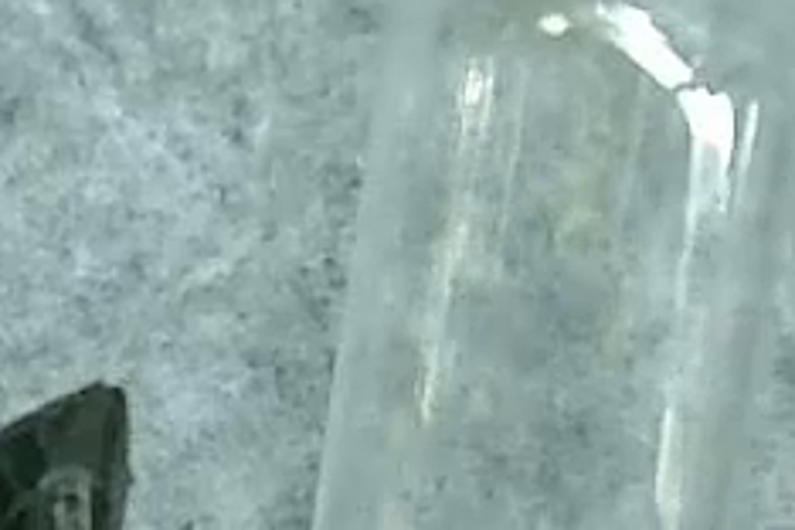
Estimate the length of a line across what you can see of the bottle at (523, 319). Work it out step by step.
Physical span ≈ 5.1 cm
Opposite edges: (346, 293), (759, 355)
Span in the image = √((759 - 346)² + (355 - 293)²) = 418 px
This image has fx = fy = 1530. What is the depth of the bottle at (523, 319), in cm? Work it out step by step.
Distance = focal length · physical span / span in the image = 1530 · 5.1 / 418 = 18.7 cm
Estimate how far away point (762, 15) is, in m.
0.178
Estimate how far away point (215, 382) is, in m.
0.177
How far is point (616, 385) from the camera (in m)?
0.182
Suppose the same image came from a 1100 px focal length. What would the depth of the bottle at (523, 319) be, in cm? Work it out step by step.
Distance = focal length · physical span / span in the image = 1100 · 5.1 / 418 = 13.4 cm
